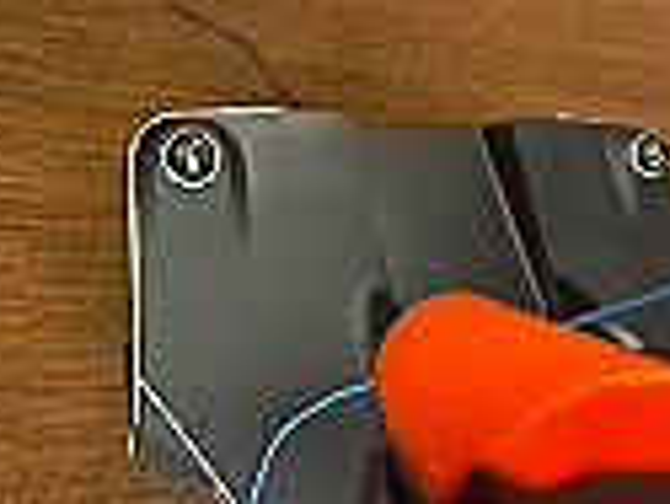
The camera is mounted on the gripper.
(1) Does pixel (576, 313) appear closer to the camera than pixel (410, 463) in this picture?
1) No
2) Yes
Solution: 1
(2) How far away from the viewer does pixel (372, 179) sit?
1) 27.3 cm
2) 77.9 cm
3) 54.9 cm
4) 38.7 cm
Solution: 3
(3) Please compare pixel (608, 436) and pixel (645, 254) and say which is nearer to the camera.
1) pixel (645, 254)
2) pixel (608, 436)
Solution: 2
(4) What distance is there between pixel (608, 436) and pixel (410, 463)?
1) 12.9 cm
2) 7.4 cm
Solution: 2
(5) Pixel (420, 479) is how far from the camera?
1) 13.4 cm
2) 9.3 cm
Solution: 1
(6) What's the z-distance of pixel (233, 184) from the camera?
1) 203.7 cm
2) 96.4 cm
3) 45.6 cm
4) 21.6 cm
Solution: 3
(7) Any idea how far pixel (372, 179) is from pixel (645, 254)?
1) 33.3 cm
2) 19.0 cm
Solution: 1
